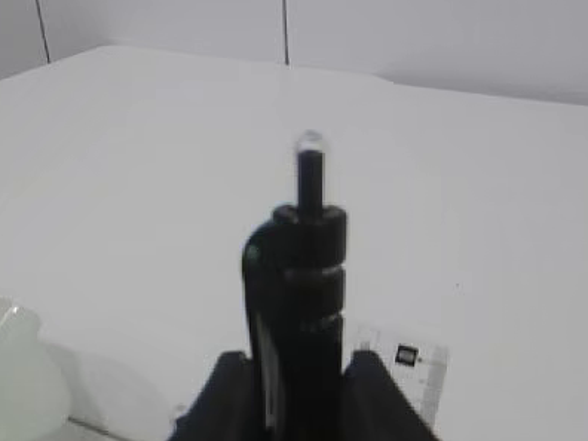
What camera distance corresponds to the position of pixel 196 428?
91 millimetres

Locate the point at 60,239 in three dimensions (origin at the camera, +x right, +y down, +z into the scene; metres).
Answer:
(-0.166, 0.014, 0.521)

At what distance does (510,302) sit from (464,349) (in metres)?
0.057

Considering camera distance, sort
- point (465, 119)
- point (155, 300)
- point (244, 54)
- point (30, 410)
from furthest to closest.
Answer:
point (244, 54) → point (465, 119) → point (155, 300) → point (30, 410)

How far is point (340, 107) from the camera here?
2.485 feet

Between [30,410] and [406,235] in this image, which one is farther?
[406,235]

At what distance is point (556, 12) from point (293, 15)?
30.3 centimetres

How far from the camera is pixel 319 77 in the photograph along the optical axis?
2.812 feet

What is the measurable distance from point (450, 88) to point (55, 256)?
50.4 cm

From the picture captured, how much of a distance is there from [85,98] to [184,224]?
1.138 feet

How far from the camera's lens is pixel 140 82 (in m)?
0.865

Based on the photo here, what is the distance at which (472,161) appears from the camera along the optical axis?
2.034 feet

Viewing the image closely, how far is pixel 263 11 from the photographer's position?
0.895 metres

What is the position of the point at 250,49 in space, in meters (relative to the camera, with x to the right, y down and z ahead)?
(-0.056, -0.217, 0.928)

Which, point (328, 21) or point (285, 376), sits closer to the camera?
point (285, 376)

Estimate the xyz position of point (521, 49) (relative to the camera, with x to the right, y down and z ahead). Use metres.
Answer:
(0.241, -0.181, 0.772)

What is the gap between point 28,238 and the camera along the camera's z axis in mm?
525

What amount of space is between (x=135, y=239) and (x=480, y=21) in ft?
1.528

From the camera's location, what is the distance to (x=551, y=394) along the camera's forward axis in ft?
1.177

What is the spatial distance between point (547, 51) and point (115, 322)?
1.805 feet

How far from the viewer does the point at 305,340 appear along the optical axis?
10.8 cm

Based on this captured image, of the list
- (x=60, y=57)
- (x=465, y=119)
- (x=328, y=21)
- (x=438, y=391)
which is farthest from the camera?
(x=60, y=57)

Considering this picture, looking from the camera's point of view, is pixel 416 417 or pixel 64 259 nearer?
pixel 416 417
